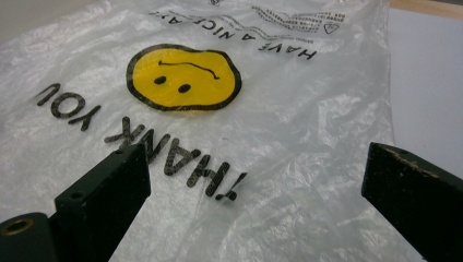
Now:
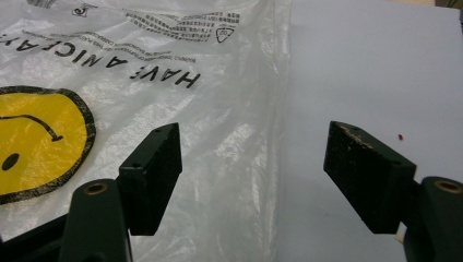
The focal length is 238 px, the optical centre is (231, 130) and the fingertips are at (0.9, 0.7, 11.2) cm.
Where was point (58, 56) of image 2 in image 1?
[203, 28]
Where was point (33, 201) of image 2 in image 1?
[204, 113]
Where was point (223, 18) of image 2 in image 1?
[330, 16]
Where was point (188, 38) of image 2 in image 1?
[298, 29]
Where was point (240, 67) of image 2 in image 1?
[349, 50]
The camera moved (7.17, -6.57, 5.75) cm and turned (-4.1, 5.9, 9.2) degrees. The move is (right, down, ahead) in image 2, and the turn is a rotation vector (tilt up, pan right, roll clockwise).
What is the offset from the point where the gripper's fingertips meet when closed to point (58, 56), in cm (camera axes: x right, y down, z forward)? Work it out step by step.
In image 1: (203, 28)
Lens distortion: small
With the camera's turn undone = (203, 28) rotated by (4.1, -5.9, -9.2) degrees = (158, 13)
Shift in x = 158 − 58 = 100 px
Pixels from centre = 158 − 231 = -73 px
Depth = (focal length × move right − pixels from centre × move ahead) ÷ shift = (238 × 7.17 − (-73) × 5.75) ÷ 100 = (1706.46 − (-419.75)) ÷ 100 = 2126.21 ÷ 100 = 21.3 cm
Right of the camera ≈ -15.6 cm
Down from the camera ≈ -6.8 cm
From the fingertips = (right, down, depth) − fingertips = (-15.6, -6.8, 21.3) − (0.9, 0.7, 11.2) = (-16.5, -7.5, 10.1) cm
Would the fingertips close on that exact spot? no
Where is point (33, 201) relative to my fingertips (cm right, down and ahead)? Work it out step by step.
In image 1: (204, 113)
Lens distortion: small
With the camera's turn undone = (204, 113) rotated by (4.1, -5.9, -9.2) degrees = (175, 102)
Shift in x = 175 − 33 = 142 px
Pixels from centre = 175 − 231 = -56 px
Depth = (focal length × move right − pixels from centre × move ahead) ÷ shift = (238 × 7.17 − (-56) × 5.75) ÷ 142 = (1706.46 − (-322)) ÷ 142 = 2028.46 ÷ 142 = 14.3 cm
Right of the camera = (x − centre x) × depth ÷ focal length = (33 − 231) × 14.3 ÷ 238 = -11.9 cm
Down from the camera = (y − centre y) × depth ÷ focal length = (201 − 130) × 14.3 ÷ 238 = 4.3 cm
From the fingertips = (right, down, depth) − fingertips = (-11.9, 4.3, 14.3) − (0.9, 0.7, 11.2) = (-12.8, 3.6, 3.1) cm
Would the fingertips close on that exact spot? no
